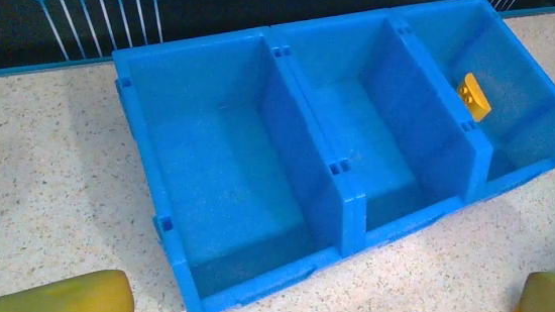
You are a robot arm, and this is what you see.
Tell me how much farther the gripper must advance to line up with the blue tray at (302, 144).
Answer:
Approx. 27.4 centimeters.
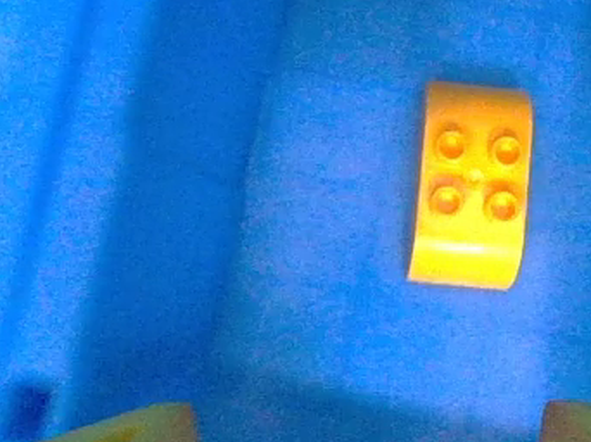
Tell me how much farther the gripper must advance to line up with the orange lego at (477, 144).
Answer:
Approx. 11.3 centimeters.
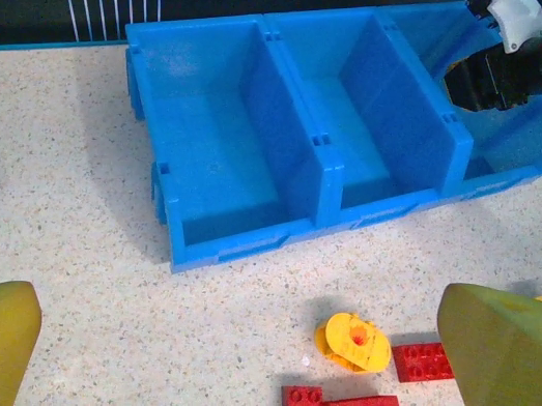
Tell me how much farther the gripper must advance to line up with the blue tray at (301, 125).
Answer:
Approx. 29.1 centimeters.
